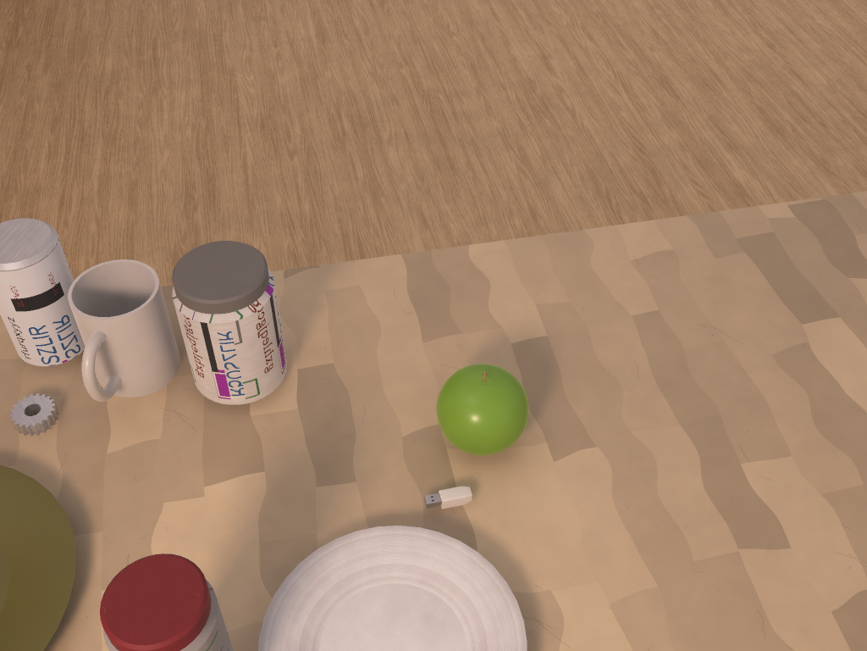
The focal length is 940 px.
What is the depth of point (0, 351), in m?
0.849
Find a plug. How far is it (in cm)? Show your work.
Location: (449, 497)
Opposite edges: (425, 502), (471, 493)
Span in pixels = √((471 - 425)² + (502 - 493)²) = 47 px
Actual span ≈ 3.6 cm
Distance from the camera = focal length × actual span / span in pixels = 940 × 3.6 / 47 = 72.0 cm
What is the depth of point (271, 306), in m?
0.756
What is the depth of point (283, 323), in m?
0.876
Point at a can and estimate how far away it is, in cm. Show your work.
Location: (37, 293)
Opposite edges: (24, 218), (48, 366)
Span in pixels = √((48 - 24)² + (366 - 218)²) = 150 px
Actual span ≈ 13.2 cm
Distance from the camera = focal length × actual span / span in pixels = 940 × 13.2 / 150 = 82.7 cm
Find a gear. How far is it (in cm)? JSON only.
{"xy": [37, 420], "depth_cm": 77.6}
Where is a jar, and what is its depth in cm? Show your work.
Location: (229, 321)
Opposite edges: (210, 242), (252, 401)
Span in pixels = √((252 - 210)² + (401 - 242)²) = 164 px
Actual span ≈ 13.9 cm
Distance from the camera = focal length × actual span / span in pixels = 940 × 13.9 / 164 = 79.7 cm
